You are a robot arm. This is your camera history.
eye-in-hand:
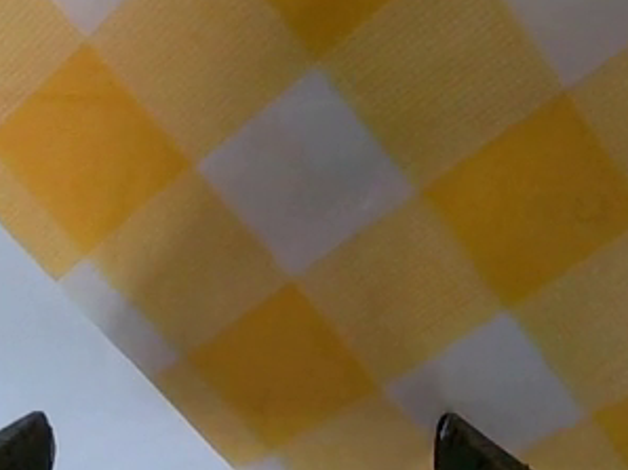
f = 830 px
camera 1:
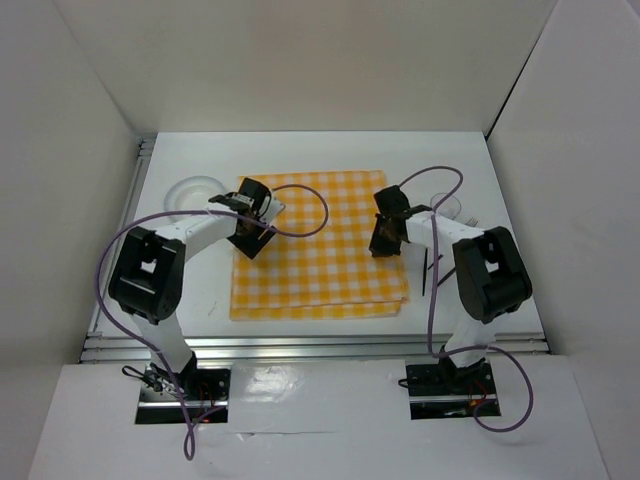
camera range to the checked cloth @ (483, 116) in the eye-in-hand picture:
5.0 inches
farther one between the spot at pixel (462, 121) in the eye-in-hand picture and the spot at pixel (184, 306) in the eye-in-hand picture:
the spot at pixel (184, 306) in the eye-in-hand picture
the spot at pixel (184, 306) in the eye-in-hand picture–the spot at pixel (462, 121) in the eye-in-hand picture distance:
2.3 inches
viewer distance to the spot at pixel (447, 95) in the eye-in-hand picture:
5.0 inches
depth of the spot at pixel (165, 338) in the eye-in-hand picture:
6.1 inches
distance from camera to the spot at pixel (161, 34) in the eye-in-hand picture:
5.1 inches
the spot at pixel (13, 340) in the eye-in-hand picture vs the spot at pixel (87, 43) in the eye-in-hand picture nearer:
the spot at pixel (87, 43) in the eye-in-hand picture
